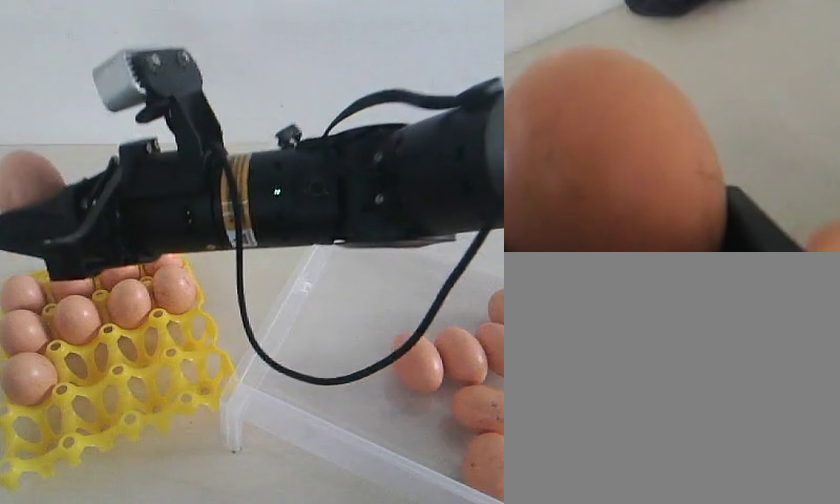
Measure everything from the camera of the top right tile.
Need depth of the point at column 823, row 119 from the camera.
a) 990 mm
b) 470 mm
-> b) 470 mm
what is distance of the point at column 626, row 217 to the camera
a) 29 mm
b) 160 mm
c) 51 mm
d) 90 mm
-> d) 90 mm
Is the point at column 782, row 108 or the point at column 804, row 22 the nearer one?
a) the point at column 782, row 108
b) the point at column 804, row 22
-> a) the point at column 782, row 108
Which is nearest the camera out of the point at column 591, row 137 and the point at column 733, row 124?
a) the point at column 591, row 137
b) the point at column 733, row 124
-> a) the point at column 591, row 137
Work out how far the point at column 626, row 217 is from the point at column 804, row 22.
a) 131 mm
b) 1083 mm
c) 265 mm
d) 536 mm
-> d) 536 mm
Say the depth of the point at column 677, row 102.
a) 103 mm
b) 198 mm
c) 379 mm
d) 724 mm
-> a) 103 mm
